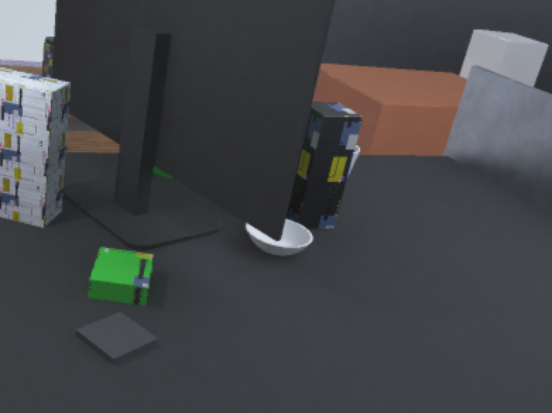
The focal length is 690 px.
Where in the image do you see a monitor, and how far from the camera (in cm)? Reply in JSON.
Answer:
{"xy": [189, 58], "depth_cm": 91.8}

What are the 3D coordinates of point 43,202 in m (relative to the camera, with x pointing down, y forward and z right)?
(-0.006, 0.935, -0.322)

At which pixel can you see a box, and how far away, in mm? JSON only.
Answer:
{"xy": [120, 276], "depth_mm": 822}

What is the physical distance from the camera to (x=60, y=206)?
0.997 meters

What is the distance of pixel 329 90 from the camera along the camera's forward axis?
2.104 metres

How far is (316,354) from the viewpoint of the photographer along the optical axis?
0.808m

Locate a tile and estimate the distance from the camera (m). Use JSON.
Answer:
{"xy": [116, 337], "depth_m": 0.743}

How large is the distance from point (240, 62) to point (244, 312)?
1.011 ft

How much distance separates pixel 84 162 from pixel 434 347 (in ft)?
2.202

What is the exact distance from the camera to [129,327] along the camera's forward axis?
0.764 meters

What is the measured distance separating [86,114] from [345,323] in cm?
54.8

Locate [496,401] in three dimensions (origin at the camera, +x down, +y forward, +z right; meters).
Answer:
(0.220, 0.799, 0.247)

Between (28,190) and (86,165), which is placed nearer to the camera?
(28,190)

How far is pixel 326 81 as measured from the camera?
2116mm

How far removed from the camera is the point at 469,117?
1.601 m

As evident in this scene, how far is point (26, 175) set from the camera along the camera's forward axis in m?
0.923

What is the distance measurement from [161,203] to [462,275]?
0.476 metres

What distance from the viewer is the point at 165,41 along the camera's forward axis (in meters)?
0.933
